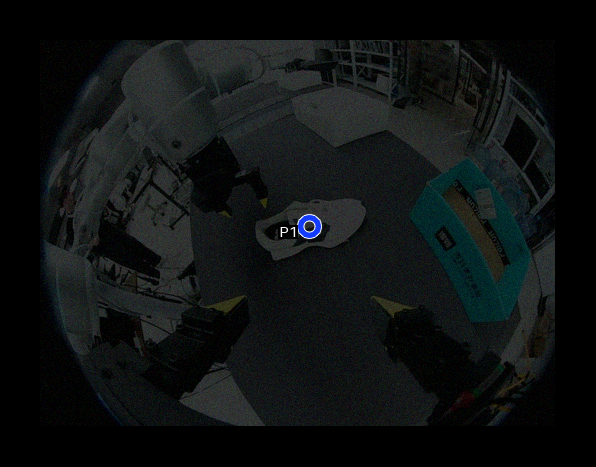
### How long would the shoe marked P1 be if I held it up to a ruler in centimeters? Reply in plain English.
Probably 28.6 centimetres.

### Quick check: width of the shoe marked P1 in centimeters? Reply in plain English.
Around 11.2 centimetres across.

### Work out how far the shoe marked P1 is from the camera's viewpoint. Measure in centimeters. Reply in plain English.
Estimated at 38.6 centimetres.

